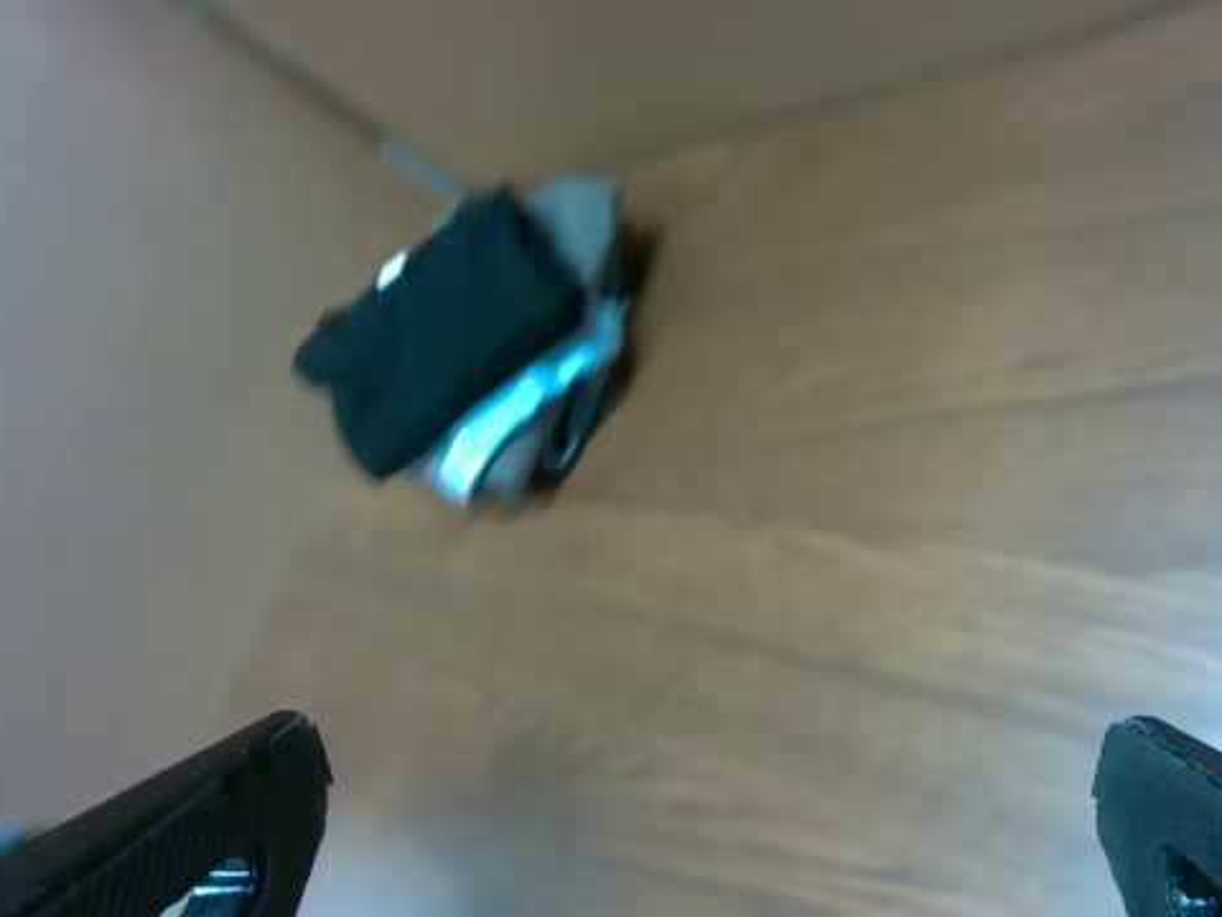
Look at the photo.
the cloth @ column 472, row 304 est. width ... 8.8 in
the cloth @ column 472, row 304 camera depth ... 25.4 in
